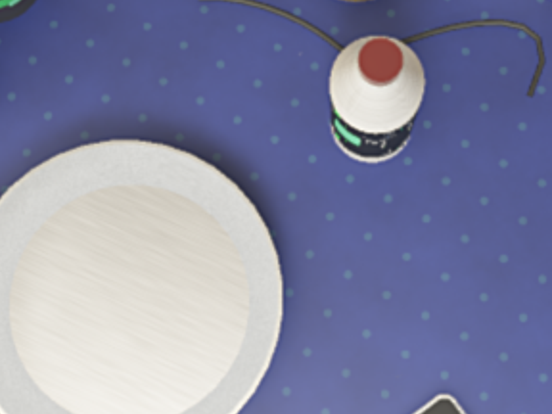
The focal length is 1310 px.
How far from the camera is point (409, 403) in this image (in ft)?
3.304

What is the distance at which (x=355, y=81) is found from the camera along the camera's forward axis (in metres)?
0.875

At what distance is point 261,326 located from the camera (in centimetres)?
99.4

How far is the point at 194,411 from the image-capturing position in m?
1.001

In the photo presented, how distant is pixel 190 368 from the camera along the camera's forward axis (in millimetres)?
1014

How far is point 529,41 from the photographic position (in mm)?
1043

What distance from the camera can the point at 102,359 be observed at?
3.338 ft

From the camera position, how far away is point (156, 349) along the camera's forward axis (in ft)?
3.336

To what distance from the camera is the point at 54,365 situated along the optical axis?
1.018 metres
